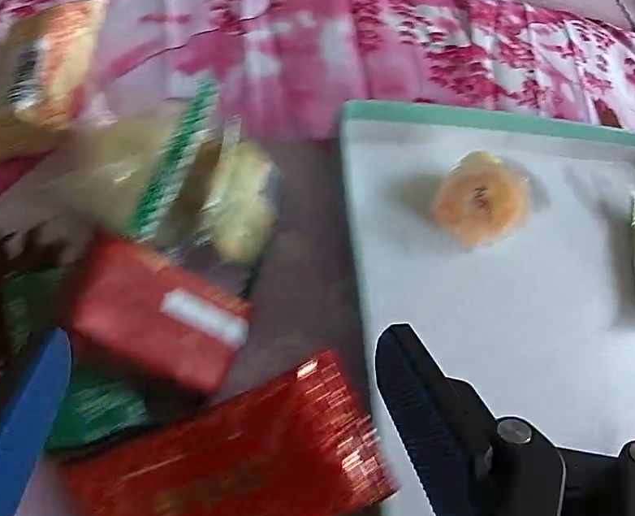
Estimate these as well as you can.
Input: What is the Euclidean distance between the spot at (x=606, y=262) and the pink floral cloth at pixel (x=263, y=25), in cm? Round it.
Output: 27 cm
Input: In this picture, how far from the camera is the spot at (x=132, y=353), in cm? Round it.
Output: 16 cm
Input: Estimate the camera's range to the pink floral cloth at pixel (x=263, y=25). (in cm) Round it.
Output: 29 cm
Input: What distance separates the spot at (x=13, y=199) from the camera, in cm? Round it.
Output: 21 cm
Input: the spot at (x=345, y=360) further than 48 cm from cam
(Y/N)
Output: N
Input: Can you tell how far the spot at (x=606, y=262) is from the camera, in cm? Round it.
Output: 28 cm
